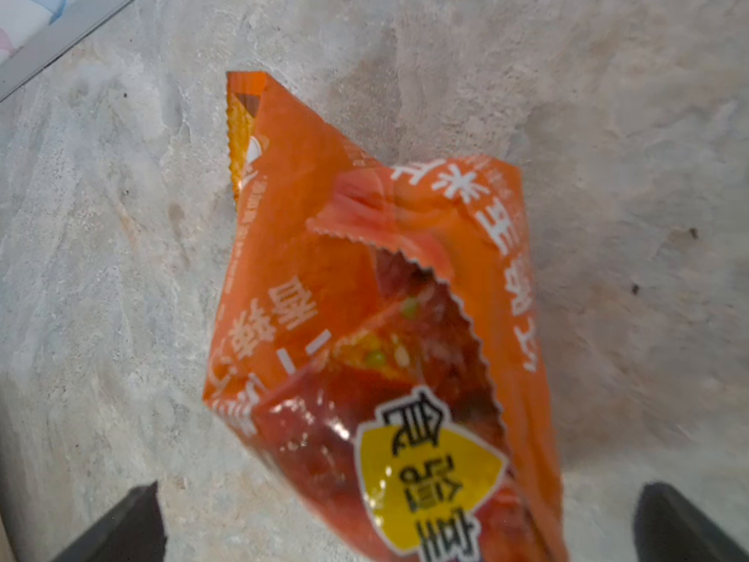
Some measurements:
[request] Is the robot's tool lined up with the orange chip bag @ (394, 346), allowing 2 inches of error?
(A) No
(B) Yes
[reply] (B)
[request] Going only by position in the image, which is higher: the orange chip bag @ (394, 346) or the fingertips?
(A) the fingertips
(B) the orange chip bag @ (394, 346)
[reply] (B)
